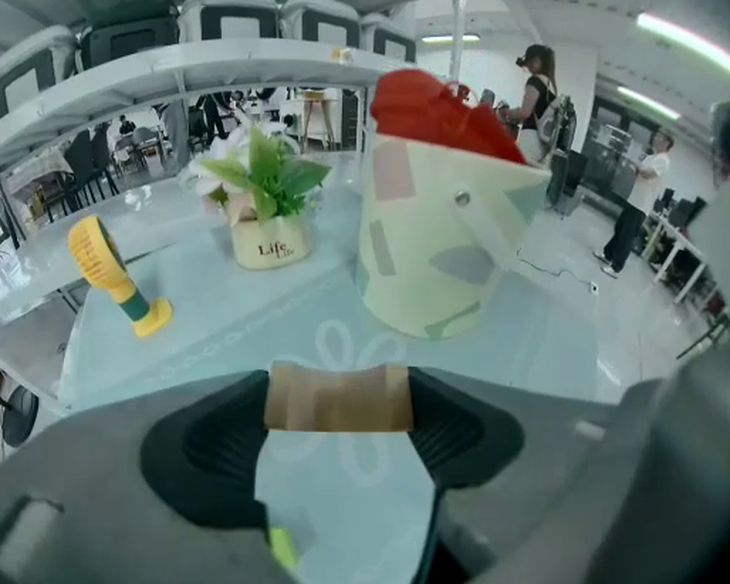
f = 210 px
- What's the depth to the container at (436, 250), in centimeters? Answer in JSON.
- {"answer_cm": 16.7}
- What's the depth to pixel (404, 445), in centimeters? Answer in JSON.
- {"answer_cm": 16.5}
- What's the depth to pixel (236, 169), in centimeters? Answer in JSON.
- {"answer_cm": 16.8}
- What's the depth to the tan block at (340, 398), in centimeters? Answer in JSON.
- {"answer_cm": 9.3}
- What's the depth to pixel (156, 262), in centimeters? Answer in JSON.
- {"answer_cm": 27.6}
